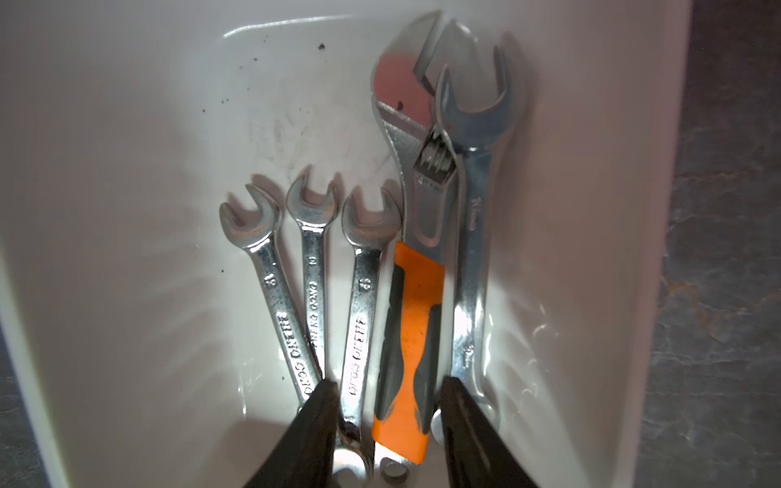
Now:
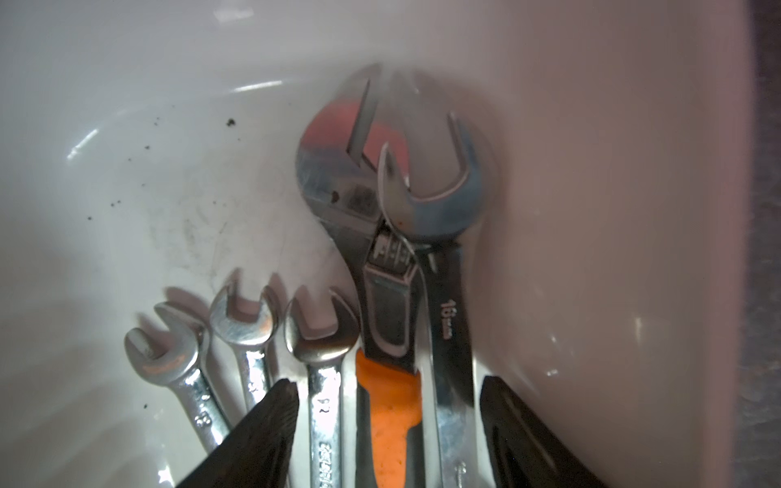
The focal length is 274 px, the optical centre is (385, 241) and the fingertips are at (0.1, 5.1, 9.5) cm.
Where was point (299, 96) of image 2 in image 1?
[376, 30]
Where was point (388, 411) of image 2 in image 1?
[417, 288]
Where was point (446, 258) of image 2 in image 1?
[480, 163]
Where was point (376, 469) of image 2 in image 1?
[402, 337]
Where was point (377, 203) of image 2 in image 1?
[432, 114]
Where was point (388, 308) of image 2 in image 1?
[426, 206]
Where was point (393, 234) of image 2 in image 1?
[439, 143]
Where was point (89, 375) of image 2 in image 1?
[192, 230]
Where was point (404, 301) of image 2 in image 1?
[440, 201]
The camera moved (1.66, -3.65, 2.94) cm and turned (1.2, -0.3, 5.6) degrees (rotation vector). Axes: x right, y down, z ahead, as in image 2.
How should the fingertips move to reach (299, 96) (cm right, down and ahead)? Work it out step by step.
Same point in image 1: (376, 30)
Lens distortion: small
Corrected for the turn = (376, 30) rotated by (-1.2, 0.3, -5.6) degrees = (358, 41)
Shift in x = 358 - 299 = 59 px
Pixels from centre = 358 - 385 = -27 px
Depth = (focal length · move right - pixels from centre · move ahead) / shift = (274 · 1.66 - (-27) · 2.94) / 59 = (454.84 - (-79.38)) / 59 = 534.22 / 59 = 9.1 cm
Right of the camera ≈ -2.8 cm
Down from the camera ≈ -4.5 cm
From the fingertips = (right, down, depth) - fingertips = (-2.8, -4.5, 9.1) - (0.1, 5.1, 9.5) = (-2.9, -9.6, -0.4) cm
If I closed now, would that point be between the fingertips? no
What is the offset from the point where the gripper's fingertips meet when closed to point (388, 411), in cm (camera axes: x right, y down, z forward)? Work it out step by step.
Same point in image 1: (417, 288)
Lens distortion: small
Corrected for the turn = (417, 288) rotated by (-1.2, 0.3, -5.6) degrees = (423, 291)
Shift in y = 291 - 411 = -120 px
Pixels from centre = 291 - 241 = 50 px
Depth = (focal length · move down - pixels from centre · move ahead) / shift = (274 · (-3.65) - 50 · 2.94) / (-120) = (-1000.1 - 147) / (-120) = -1147.1 / (-120) = 9.6 cm
Right of the camera ≈ 0.1 cm
Down from the camera ≈ 5.5 cm
From the fingertips = (right, down, depth) - fingertips = (0.1, 5.5, 9.6) - (0.1, 5.1, 9.5) = (0.0, 0.4, 0.1) cm
If I closed now, would that point be between the fingertips? yes
